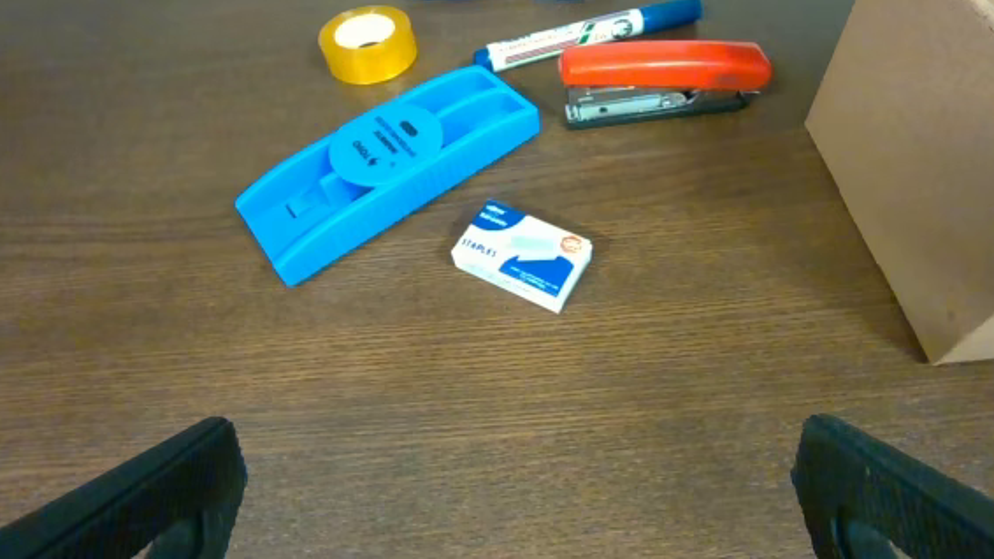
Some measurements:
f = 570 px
(1) In a selfie-style mirrored version of this photo, is the long blue plastic case at pixel (x=336, y=196) on the right side?
Solution: Yes
(2) Nudging the long blue plastic case at pixel (x=336, y=196) so it sits nearer the image's vertical centre line means moving it which way, right or left?
Solution: Right
